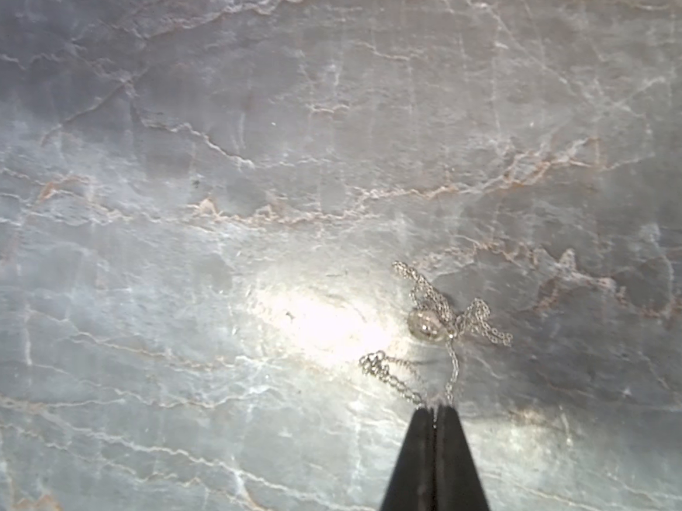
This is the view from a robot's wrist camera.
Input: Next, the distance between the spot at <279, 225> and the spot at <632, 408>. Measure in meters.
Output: About 0.129 meters
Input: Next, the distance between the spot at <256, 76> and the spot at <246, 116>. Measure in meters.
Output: About 0.014 meters
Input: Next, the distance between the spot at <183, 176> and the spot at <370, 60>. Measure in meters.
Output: About 0.081 meters
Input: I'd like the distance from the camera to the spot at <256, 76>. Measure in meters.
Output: About 0.144 meters
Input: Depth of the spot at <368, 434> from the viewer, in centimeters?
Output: About 14.5 centimeters
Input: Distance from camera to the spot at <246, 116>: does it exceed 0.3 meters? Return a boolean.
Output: False
